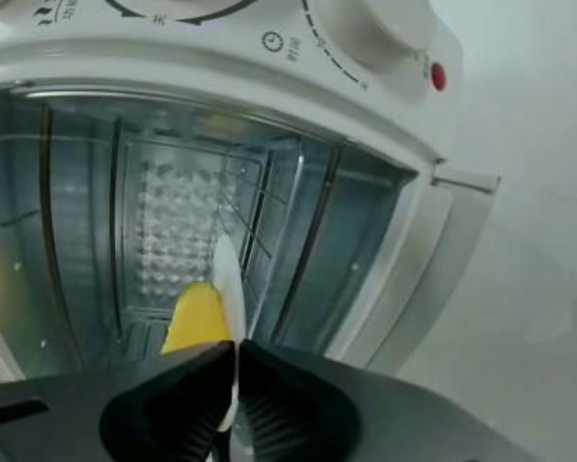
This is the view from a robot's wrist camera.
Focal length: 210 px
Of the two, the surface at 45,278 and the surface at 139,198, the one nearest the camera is the surface at 45,278.
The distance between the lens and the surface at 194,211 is twenty-nine centimetres.
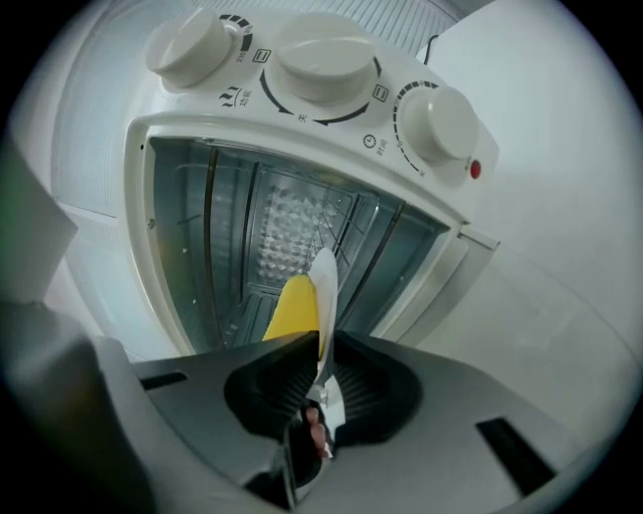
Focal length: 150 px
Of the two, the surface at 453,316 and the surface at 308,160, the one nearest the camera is the surface at 308,160.
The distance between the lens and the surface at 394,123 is five centimetres.
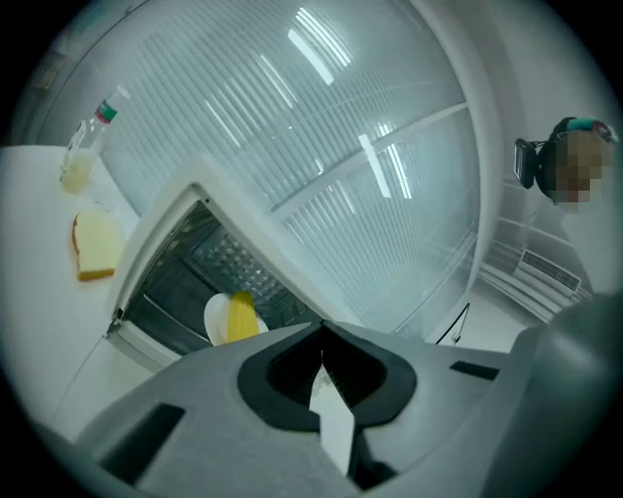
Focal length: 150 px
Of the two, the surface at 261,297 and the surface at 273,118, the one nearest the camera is the surface at 273,118.
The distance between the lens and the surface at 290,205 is thirty-five centimetres.
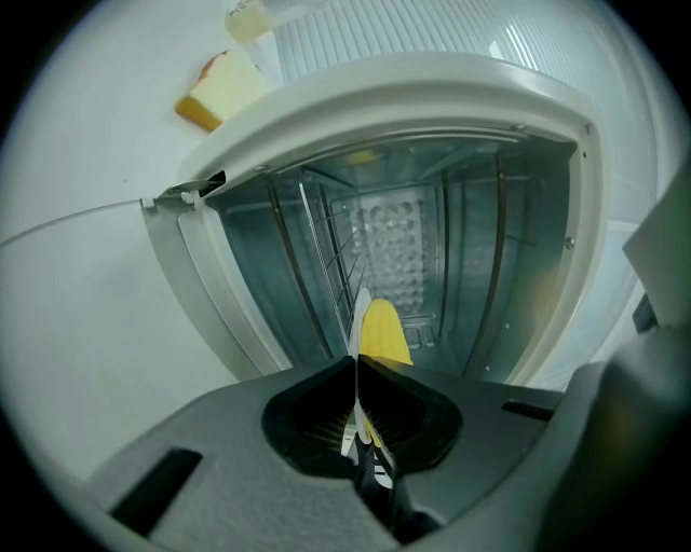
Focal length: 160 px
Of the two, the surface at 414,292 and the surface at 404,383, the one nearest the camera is the surface at 404,383.
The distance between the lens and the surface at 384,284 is thirty-five centimetres.
